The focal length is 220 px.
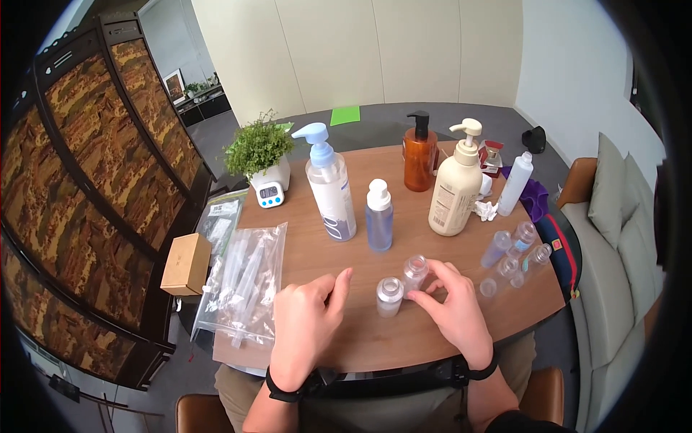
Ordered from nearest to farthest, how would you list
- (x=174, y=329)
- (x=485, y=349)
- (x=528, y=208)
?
1. (x=485, y=349)
2. (x=528, y=208)
3. (x=174, y=329)

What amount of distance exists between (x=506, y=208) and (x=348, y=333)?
0.43m

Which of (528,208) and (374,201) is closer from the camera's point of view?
(374,201)

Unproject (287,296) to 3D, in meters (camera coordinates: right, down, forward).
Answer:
(-0.055, 0.094, 0.243)

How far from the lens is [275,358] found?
0.24 metres

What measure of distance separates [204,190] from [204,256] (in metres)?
1.31

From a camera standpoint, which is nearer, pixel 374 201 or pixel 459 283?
pixel 459 283

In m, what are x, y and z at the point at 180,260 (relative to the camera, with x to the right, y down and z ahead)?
(-0.399, 0.116, 0.465)

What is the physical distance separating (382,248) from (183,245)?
19.95 inches

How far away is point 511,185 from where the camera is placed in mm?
356

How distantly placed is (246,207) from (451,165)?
1.655 feet

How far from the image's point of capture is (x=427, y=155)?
441 mm

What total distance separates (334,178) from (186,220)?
141.2cm

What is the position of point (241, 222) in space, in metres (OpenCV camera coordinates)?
(-0.242, 0.018, 0.542)

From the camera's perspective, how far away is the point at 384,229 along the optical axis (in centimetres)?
39.1

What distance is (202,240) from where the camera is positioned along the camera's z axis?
19.92 inches

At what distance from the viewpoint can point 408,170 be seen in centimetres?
48.5

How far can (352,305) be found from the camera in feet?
1.24

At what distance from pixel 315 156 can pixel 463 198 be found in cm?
24.3

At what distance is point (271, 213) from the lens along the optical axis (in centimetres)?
54.2

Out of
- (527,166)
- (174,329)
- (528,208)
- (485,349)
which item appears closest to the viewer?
(485,349)

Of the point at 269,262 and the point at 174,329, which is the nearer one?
the point at 269,262

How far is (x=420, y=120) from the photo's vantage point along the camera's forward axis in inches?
15.36
